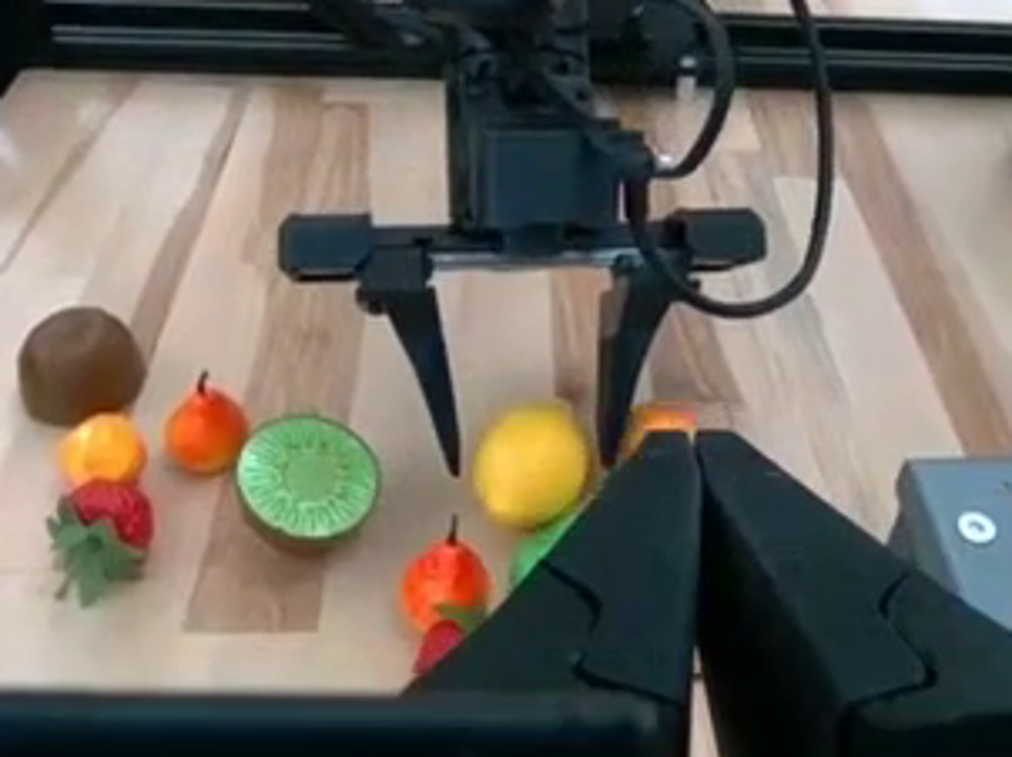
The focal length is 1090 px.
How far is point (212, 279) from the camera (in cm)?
52.6
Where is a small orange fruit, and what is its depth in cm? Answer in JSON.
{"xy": [102, 450], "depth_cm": 40.4}
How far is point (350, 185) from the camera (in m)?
0.598
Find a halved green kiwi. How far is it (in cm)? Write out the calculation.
Location: (309, 470)
Edge pixels: (255, 431), (355, 530)
Apparent size = √((355 − 255)² + (530 − 431)²) = 141 px
Physical size ≈ 5.2 cm
Depth = focal length × physical size ÷ apparent size = 1090 × 5.2 ÷ 141 = 40.2 cm
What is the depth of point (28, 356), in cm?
44.0
